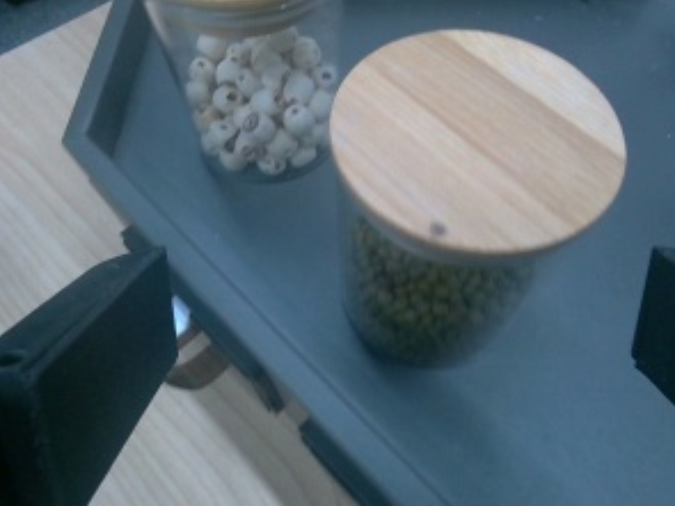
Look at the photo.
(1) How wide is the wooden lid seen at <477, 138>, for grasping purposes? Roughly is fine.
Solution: 6 cm
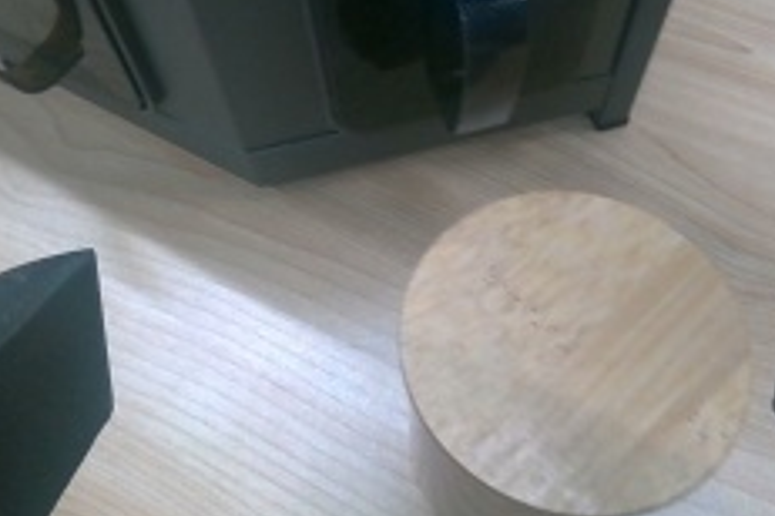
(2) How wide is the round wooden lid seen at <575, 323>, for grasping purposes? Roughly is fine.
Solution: 6 cm
